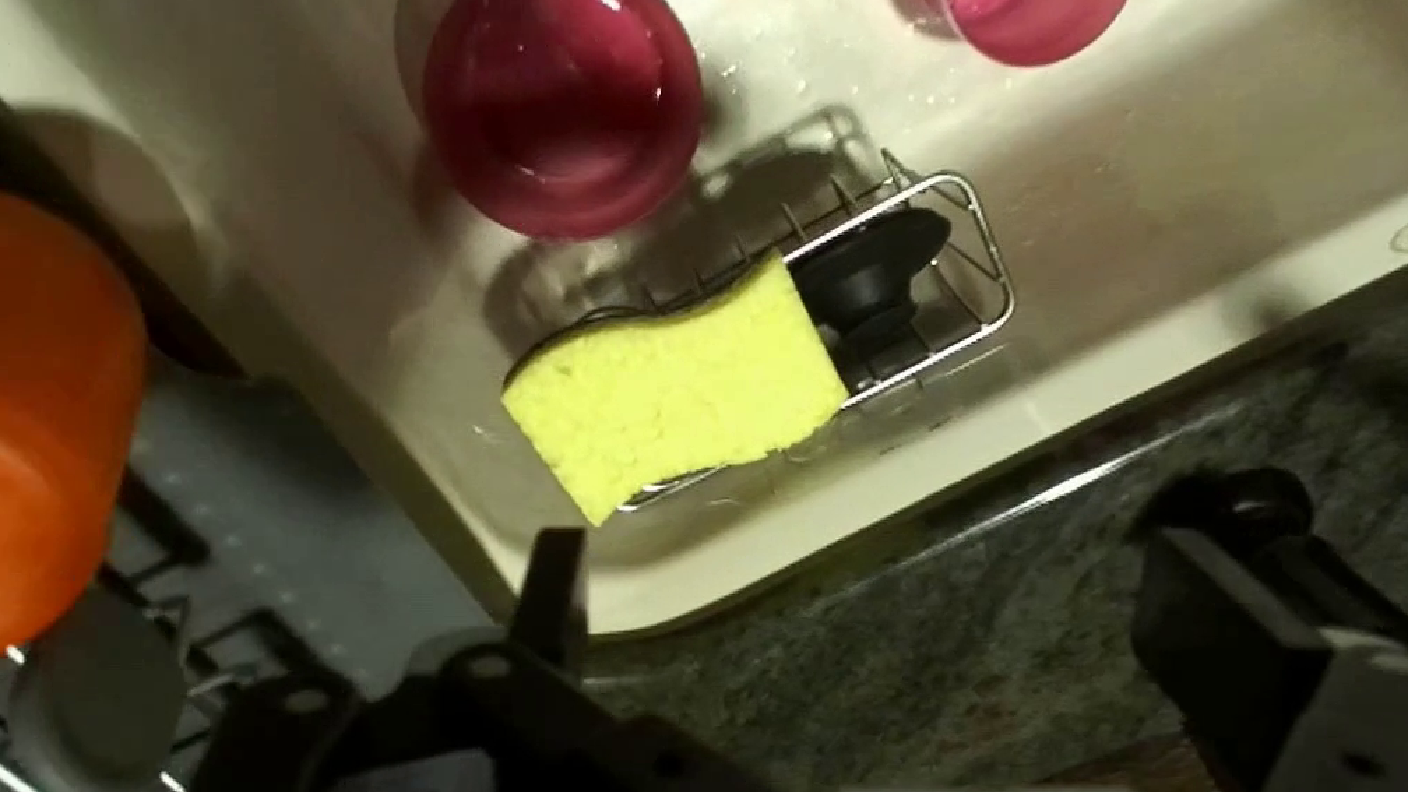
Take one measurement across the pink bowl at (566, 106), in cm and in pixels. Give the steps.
Actual span ≈ 12.4 cm
Edge pixels: (423, 97), (701, 97)
Span in pixels = 701 - 423 = 278 px
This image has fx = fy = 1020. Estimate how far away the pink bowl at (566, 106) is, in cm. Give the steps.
Depth = focal length · actual span / span in pixels = 1020 · 12.4 / 278 = 45.5 cm
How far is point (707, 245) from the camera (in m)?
0.522
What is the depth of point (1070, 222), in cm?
43.6
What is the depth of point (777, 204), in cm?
51.4
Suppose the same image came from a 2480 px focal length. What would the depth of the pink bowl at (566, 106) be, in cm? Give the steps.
Depth = focal length · actual span / span in pixels = 2480 · 12.4 / 278 = 110.6 cm
